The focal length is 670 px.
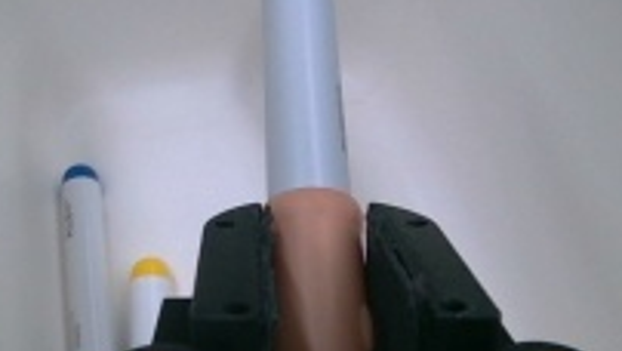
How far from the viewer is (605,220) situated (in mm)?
206

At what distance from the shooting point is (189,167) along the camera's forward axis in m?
0.284

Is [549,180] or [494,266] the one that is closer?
[549,180]

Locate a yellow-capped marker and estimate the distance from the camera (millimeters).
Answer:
(143, 297), 237 millimeters

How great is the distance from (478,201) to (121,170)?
0.481ft

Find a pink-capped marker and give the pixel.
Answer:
[303, 75]

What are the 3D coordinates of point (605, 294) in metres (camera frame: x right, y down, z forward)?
(0.090, 0.037, 0.211)

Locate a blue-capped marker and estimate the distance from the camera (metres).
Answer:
(84, 290), 0.230 metres

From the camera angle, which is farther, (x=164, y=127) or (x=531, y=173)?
(x=164, y=127)

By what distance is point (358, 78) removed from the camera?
0.320 metres

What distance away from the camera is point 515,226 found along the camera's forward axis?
25.1 centimetres

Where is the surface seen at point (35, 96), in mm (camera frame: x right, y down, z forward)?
(-111, -32, 262)

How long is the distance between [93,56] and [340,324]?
0.220m

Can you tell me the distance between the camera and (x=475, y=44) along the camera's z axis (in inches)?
10.08

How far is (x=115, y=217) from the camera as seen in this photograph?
0.265 metres

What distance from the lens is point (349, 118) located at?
12.31 inches

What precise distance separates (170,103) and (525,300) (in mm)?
169

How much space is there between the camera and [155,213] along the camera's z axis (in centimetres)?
27.0

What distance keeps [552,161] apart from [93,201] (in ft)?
0.542

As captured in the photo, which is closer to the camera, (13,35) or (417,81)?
(13,35)
